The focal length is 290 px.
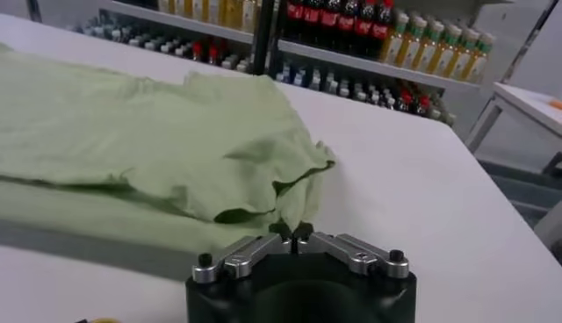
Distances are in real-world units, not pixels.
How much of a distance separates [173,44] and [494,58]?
1.41 m

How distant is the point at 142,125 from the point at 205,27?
3.319 feet

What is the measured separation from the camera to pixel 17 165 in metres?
0.27

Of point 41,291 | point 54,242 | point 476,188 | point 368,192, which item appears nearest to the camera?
point 41,291

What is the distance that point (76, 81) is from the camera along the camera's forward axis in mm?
406

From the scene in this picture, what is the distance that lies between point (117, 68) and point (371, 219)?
468 millimetres

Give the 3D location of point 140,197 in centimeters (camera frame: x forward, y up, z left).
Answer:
(26.3, -3.1, 13.3)

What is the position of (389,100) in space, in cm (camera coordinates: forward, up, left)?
(130.3, 28.3, -47.8)

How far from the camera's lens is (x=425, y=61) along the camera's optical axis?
120.6cm

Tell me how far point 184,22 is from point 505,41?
1.30 meters

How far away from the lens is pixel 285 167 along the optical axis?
1.006ft

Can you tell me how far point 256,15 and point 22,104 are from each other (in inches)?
37.71

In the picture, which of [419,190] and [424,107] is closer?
[419,190]

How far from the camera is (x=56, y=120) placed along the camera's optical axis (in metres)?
0.34

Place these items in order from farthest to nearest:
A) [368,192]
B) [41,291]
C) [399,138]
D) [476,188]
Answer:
[399,138] → [476,188] → [368,192] → [41,291]

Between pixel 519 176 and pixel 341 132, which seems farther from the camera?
pixel 519 176

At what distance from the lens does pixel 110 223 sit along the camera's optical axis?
0.759ft

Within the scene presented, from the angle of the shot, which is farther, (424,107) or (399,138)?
(424,107)

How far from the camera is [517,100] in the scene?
3.053ft

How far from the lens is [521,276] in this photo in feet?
0.95

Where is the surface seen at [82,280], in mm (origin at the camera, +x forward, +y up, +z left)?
(209, -86, 149)

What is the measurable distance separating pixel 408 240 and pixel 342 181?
102mm

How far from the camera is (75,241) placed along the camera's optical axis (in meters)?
0.23
